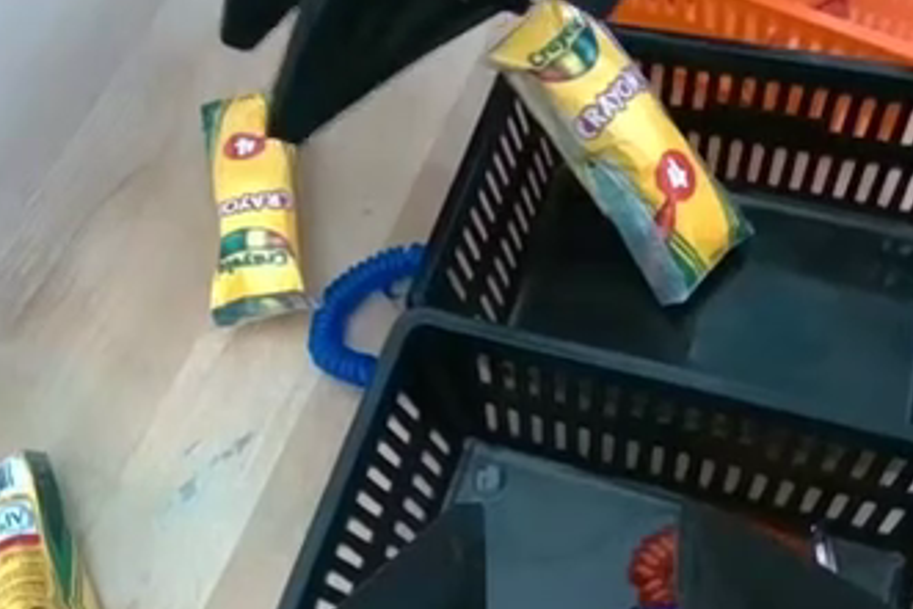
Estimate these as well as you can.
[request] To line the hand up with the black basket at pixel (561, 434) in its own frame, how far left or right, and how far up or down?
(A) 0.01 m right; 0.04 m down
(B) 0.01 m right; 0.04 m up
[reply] A
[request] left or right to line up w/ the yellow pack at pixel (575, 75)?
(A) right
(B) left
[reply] A
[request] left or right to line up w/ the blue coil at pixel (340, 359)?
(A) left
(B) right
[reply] A
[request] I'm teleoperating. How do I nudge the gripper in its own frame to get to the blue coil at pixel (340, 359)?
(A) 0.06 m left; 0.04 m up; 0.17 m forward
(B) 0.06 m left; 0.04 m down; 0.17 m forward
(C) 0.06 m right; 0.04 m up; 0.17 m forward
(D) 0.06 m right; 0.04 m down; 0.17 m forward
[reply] B
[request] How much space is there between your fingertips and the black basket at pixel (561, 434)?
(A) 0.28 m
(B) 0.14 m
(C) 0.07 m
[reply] B
